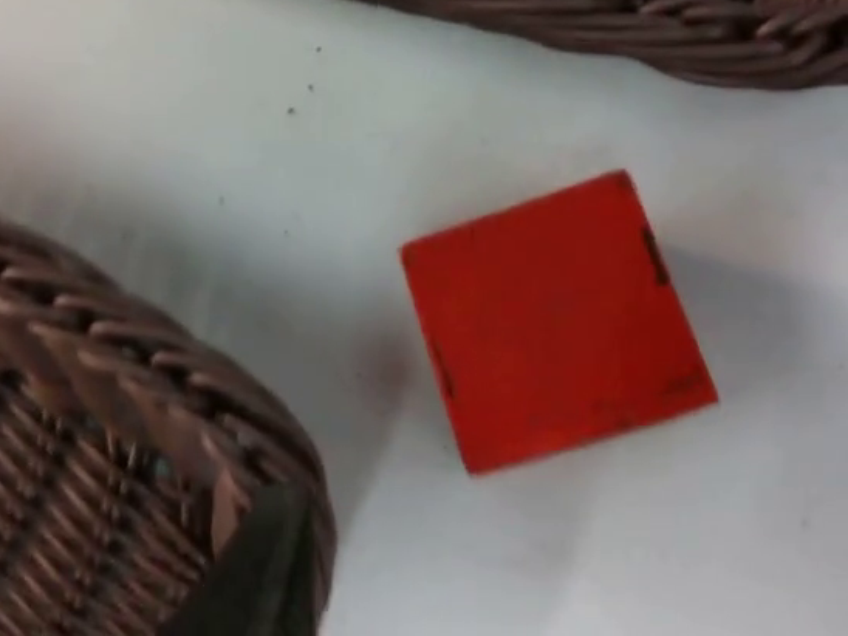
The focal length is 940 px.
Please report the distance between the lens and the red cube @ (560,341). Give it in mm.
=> 185 mm
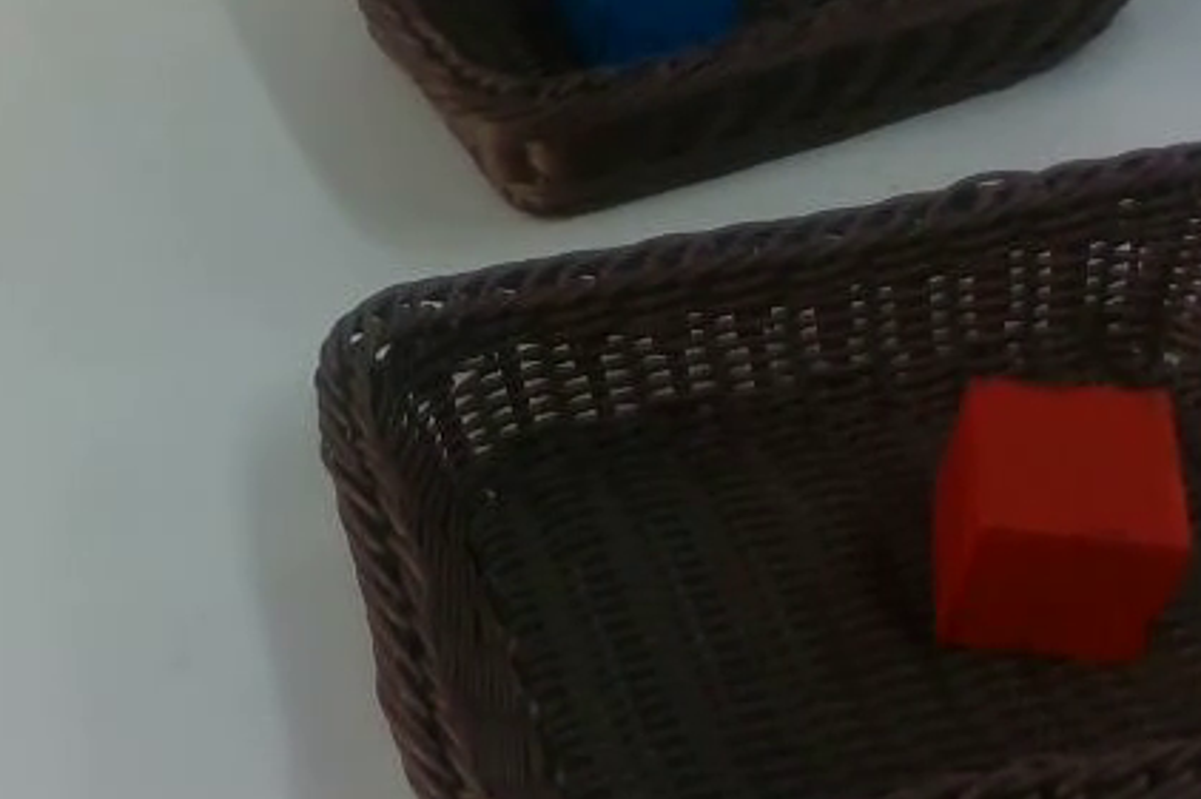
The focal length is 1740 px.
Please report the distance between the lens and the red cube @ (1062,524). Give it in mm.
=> 416 mm
